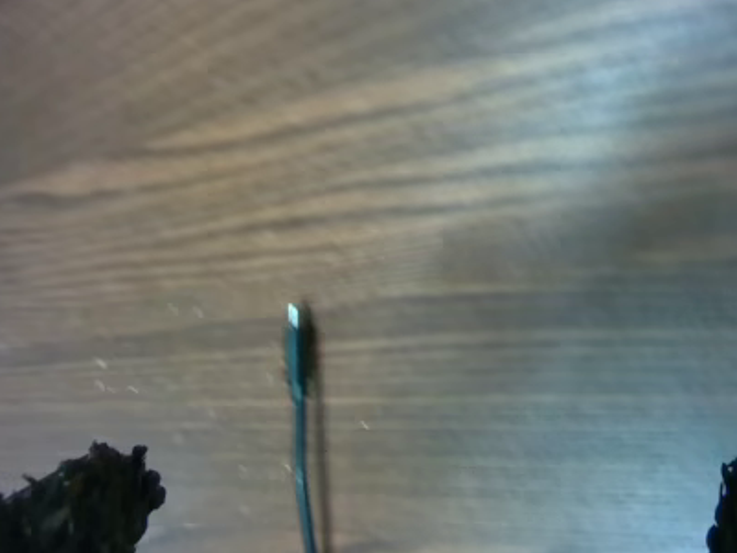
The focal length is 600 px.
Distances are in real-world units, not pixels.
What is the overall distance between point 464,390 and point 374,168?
8.1cm

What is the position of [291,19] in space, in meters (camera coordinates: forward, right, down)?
(0.200, -0.025, -0.085)

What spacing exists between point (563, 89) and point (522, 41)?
1.8cm

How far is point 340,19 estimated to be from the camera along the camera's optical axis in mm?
192

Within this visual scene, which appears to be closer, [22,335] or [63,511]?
[63,511]

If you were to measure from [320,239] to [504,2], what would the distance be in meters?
0.098

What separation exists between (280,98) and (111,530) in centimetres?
15.3

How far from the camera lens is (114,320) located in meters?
0.270

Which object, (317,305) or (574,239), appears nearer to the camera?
(574,239)

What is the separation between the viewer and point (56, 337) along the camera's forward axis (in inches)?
11.43

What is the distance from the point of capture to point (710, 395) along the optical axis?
167 millimetres

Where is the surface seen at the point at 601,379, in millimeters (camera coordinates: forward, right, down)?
(180, 73, 32)

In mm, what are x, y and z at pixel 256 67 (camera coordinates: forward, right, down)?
(210, -38, -72)

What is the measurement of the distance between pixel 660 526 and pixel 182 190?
20.6 centimetres

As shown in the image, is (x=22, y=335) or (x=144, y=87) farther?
(x=22, y=335)

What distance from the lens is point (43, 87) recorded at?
257 mm

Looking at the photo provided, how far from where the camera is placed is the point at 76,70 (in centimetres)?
24.7

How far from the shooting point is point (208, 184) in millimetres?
231

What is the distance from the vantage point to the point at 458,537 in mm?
218

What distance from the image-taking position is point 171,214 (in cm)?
24.2

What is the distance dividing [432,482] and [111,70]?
197 millimetres

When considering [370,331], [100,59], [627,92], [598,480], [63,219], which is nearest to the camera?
[627,92]

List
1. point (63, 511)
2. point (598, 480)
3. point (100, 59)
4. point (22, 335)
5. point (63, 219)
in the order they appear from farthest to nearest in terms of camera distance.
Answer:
point (22, 335)
point (63, 219)
point (100, 59)
point (598, 480)
point (63, 511)
